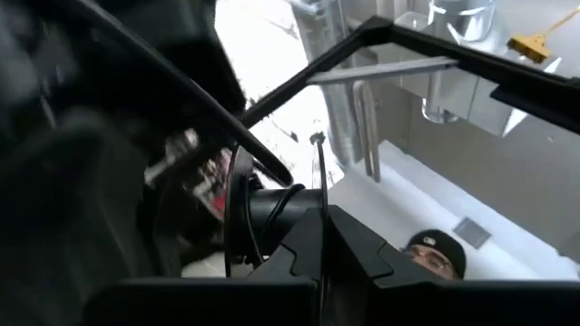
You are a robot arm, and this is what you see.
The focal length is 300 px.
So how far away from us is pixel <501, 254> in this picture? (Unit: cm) Somewhere near 273.1cm.
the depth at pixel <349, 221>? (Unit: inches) Approximately 3.4in.
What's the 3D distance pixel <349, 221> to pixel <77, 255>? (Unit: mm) That's roughly 75mm.
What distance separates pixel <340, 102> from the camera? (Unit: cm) The camera is 339.6cm from pixel <340, 102>.
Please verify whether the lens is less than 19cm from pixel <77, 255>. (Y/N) Y
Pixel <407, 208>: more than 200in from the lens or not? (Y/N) N
